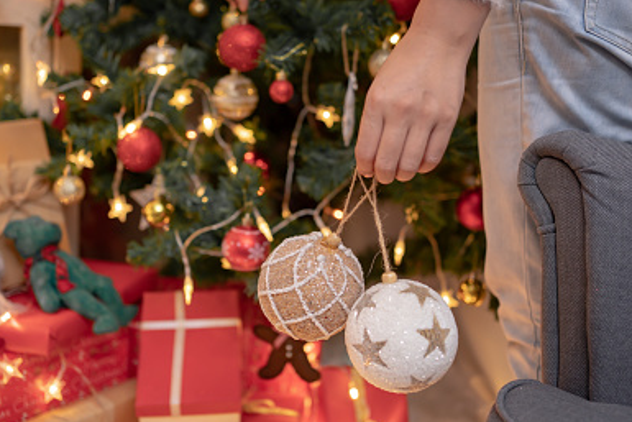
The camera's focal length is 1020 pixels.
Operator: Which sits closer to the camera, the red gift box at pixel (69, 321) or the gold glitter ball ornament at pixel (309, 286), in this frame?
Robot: the gold glitter ball ornament
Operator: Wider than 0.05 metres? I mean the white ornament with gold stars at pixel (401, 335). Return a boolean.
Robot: True
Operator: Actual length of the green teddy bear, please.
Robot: I'd say 0.21 metres.
